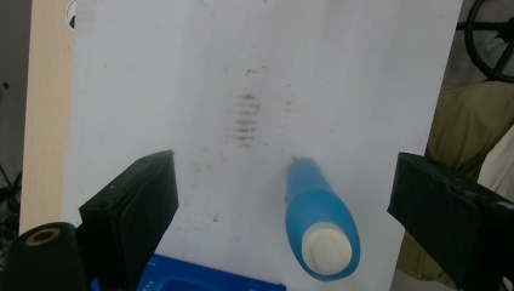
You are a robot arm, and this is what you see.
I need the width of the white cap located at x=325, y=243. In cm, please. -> It's about 3.1 centimeters across.
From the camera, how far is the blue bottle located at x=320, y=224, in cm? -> The depth is 18.1 centimeters.
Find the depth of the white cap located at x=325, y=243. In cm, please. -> Close to 16.7 centimeters.
